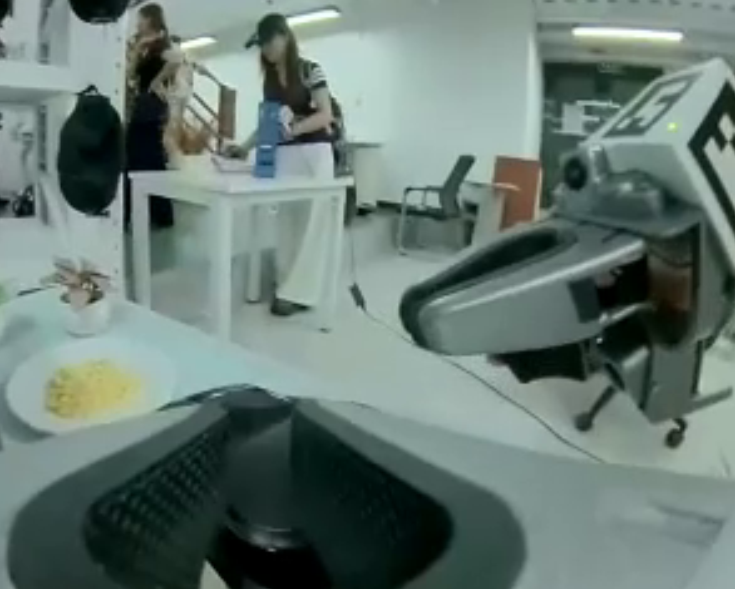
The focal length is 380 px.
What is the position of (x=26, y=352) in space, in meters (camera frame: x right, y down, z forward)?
(-0.349, 0.080, 0.302)

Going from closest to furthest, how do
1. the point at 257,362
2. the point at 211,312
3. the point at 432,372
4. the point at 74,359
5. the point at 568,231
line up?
the point at 568,231 → the point at 74,359 → the point at 257,362 → the point at 211,312 → the point at 432,372

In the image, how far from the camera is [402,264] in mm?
3313

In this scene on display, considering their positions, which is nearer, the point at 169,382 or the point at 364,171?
the point at 169,382

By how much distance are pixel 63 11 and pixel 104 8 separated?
0.503 metres

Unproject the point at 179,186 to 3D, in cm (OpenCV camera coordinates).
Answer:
(-63.3, -36.0, 114.5)

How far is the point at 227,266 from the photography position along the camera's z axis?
1176mm

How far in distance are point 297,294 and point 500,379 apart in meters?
1.109

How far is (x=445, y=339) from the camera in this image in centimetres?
14.6

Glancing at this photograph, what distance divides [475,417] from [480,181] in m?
3.021

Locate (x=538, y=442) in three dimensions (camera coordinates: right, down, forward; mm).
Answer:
(632, 545, 1408)

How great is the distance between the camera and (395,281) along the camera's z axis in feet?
9.365

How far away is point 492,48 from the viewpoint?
11.462 feet

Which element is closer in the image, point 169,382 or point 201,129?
point 169,382

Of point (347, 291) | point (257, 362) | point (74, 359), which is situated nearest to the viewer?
point (74, 359)

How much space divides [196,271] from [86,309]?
1.735 m

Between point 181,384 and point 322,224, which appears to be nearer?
point 181,384

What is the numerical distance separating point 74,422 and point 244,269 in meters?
1.987

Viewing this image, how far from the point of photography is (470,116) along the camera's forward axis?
12.385 ft

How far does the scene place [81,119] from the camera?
0.533 meters

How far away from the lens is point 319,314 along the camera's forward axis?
6.675ft

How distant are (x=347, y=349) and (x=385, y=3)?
401.1 centimetres

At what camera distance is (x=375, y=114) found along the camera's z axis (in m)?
4.069
